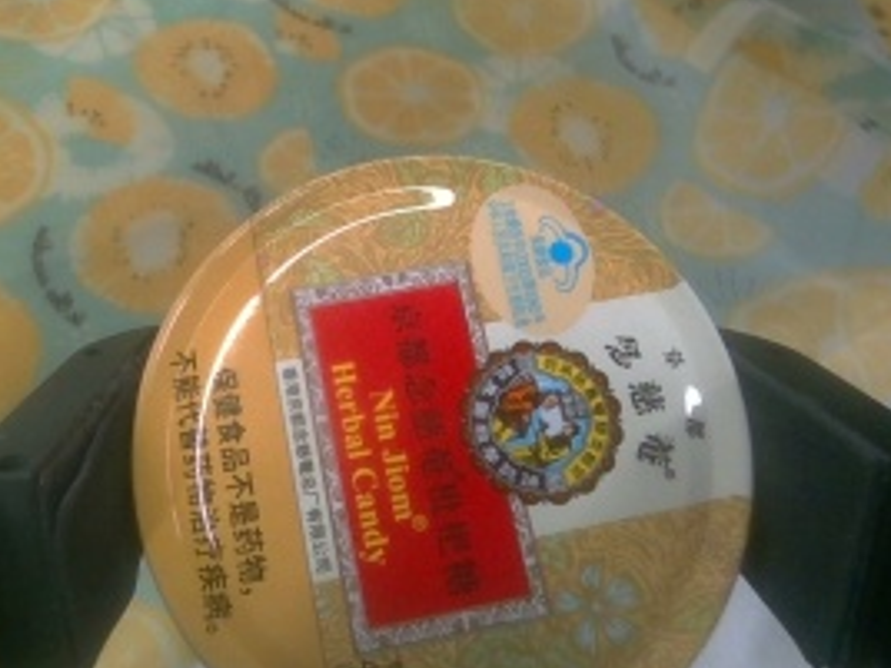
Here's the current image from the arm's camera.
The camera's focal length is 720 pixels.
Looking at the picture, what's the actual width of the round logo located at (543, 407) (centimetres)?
1.5
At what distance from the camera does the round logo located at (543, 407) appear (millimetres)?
72
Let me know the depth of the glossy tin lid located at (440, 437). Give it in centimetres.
7.1
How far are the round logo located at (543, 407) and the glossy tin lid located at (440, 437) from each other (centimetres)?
1.1
